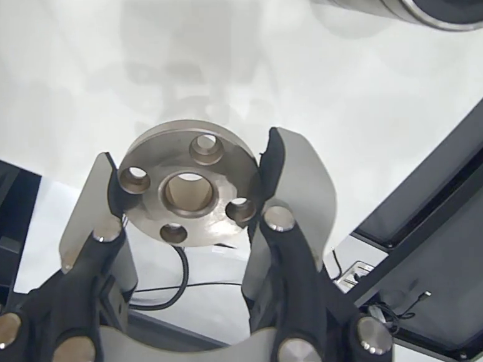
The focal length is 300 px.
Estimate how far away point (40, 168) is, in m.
0.193
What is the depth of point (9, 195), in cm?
57.6
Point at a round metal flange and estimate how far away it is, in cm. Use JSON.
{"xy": [182, 198], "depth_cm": 12.0}
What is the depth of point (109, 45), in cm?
15.1
